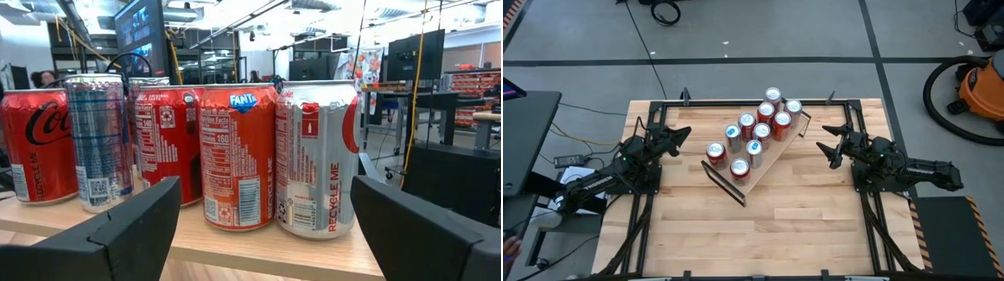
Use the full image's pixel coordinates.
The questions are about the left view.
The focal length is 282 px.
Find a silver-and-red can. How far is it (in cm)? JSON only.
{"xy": [320, 161], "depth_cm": 20.3}
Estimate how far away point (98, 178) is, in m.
0.275
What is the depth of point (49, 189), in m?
0.298
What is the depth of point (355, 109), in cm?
20.5
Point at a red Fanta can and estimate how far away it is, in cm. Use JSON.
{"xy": [241, 154], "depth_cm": 22.0}
